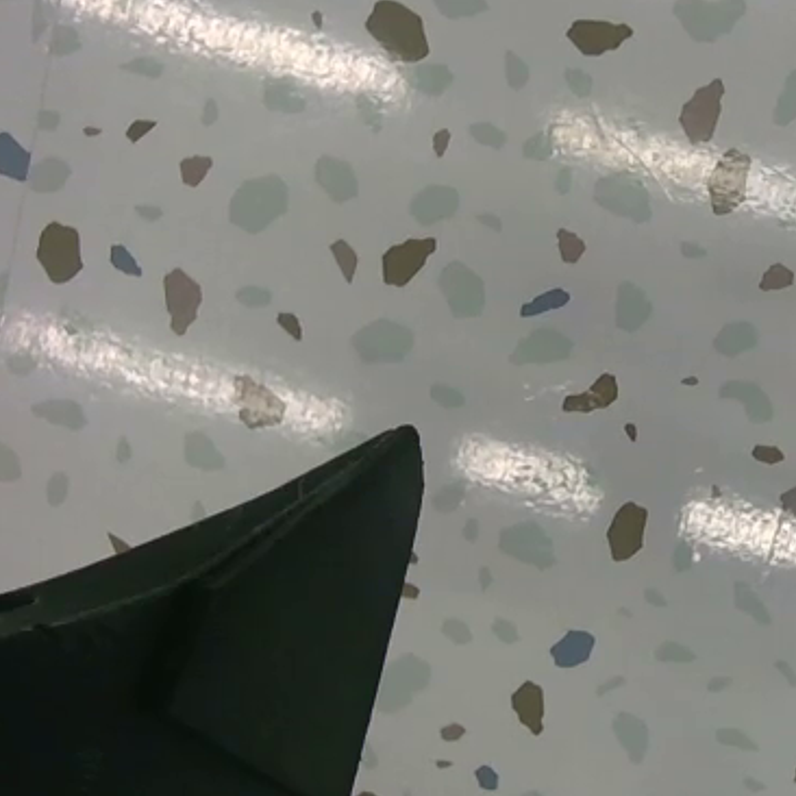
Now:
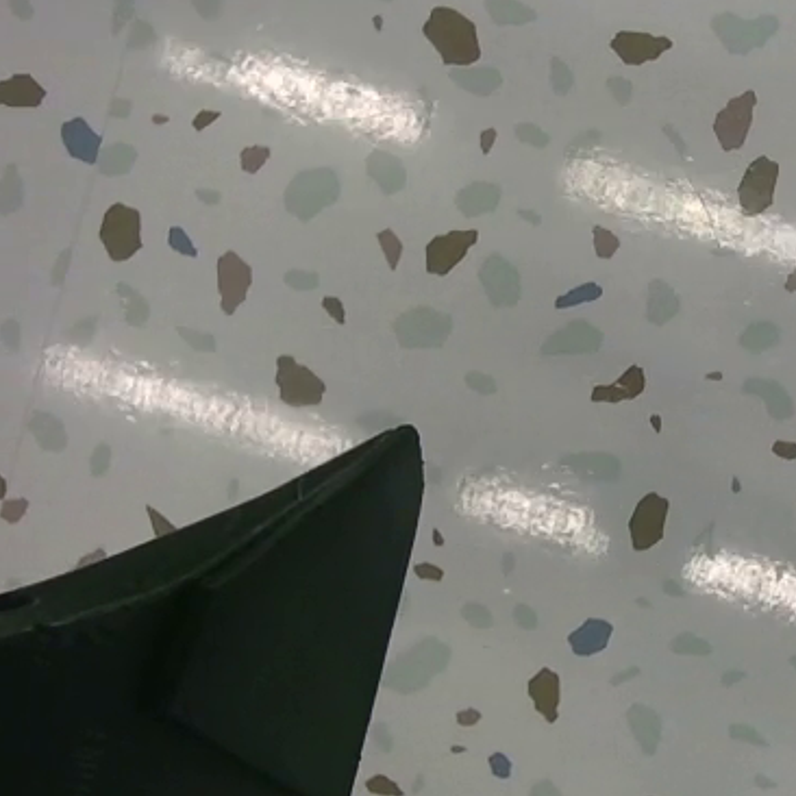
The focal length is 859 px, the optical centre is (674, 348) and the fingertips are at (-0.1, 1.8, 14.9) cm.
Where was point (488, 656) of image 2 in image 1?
[469, 671]
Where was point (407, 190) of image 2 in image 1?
[359, 197]
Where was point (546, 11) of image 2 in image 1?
[497, 1]
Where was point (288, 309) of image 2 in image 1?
[241, 327]
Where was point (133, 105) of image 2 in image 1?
[62, 117]
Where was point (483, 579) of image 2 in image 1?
[461, 595]
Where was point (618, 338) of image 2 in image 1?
[588, 345]
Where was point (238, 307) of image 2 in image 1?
[189, 327]
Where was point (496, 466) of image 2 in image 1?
[467, 481]
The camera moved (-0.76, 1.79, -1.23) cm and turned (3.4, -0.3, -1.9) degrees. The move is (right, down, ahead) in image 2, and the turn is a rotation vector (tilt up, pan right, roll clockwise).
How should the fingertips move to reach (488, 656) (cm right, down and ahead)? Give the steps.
Match in image 1: (469, 671)
Lens distortion: small
With the camera's turn undone = (469, 671) rotated by (-3.4, 0.3, 1.9) degrees = (457, 723)
Disparity in y = 723 - 656 = 67 px
Pixels from centre = 723 - 348 = 375 px
Depth = (focal length * move down - pixels from centre * move ahead) / disparity = (859 * 1.79 - 375 * (-1.23)) / 67 = (1537.61 - (-461.25)) / 67 = 1998.86 / 67 = 29.8 cm
Right of the camera = (x - centre x) * depth / focal length = (488 - 674) * 29.8 / 859 = -6.5 cm
Down from the camera = (y - centre y) * depth / focal length = (656 - 348) * 29.8 / 859 = 10.7 cm
From the fingertips = (right, down, depth) - fingertips = (-6.5, 10.7, 29.8) - (-0.1, 1.8, 14.9) = (-6.4, 8.9, 14.9) cm
Between the fingers? no
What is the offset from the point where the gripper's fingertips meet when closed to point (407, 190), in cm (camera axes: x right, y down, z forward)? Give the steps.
Match in image 1: (359, 197)
Lens distortion: small
With the camera's turn undone = (359, 197) rotated by (-3.4, 0.3, 1.9) degrees = (371, 239)
Disparity in y = 239 - 190 = 49 px
Pixels from centre = 239 - 348 = -109 px
Depth = (focal length * move down - pixels from centre * move ahead) / disparity = (859 * 1.79 - (-109) * (-1.23)) / 49 = (1537.61 - 134.07) / 49 = 1403.54 / 49 = 28.6 cm
Right of the camera = (x - centre x) * depth / focal length = (407 - 674) * 28.6 / 859 = -8.9 cm
Down from the camera = (y - centre y) * depth / focal length = (190 - 348) * 28.6 / 859 = -5.3 cm
From the fingertips = (right, down, depth) - fingertips = (-8.9, -5.3, 28.6) - (-0.1, 1.8, 14.9) = (-8.8, -7.1, 13.7) cm
Between the fingers? no
